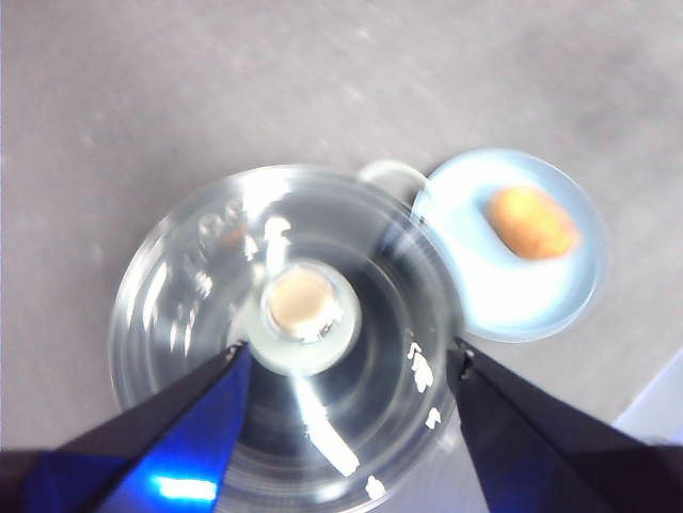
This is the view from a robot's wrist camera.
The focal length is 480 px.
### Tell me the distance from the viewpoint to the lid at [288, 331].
0.280m

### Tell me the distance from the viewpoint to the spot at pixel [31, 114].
0.526m

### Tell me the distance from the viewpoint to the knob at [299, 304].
0.281m

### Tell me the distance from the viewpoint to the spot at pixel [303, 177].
0.365m

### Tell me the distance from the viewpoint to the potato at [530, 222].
0.469m

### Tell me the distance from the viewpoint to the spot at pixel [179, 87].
0.553m

